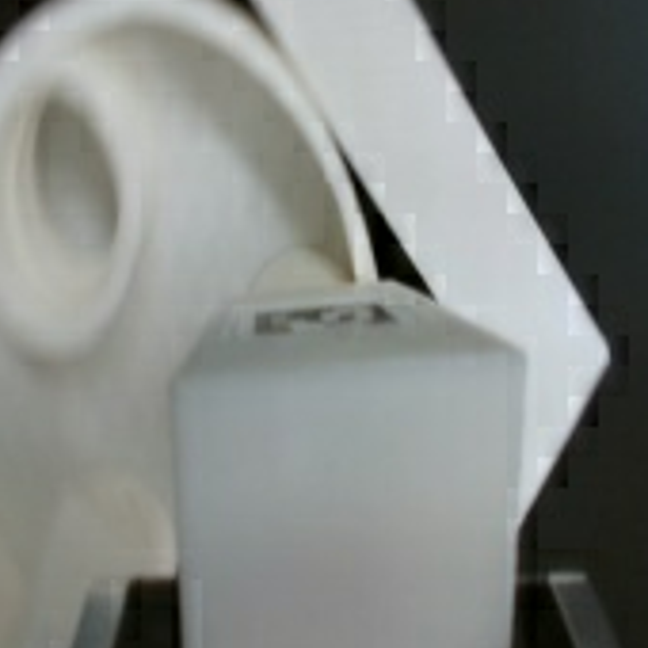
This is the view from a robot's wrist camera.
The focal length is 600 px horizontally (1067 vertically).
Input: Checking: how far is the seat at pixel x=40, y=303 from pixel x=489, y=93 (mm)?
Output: Roughly 112 millimetres.
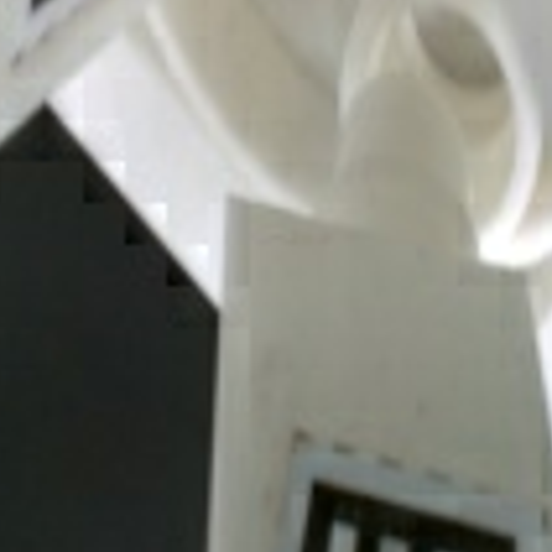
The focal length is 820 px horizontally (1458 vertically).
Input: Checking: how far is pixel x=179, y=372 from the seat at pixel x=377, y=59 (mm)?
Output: Roughly 104 millimetres.
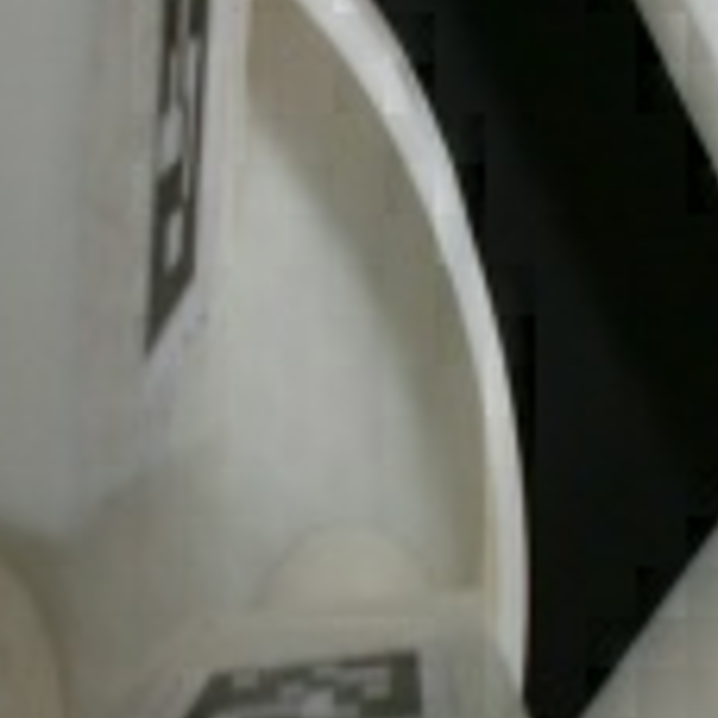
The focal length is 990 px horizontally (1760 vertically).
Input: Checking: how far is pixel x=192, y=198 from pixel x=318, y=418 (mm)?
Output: Roughly 51 millimetres.
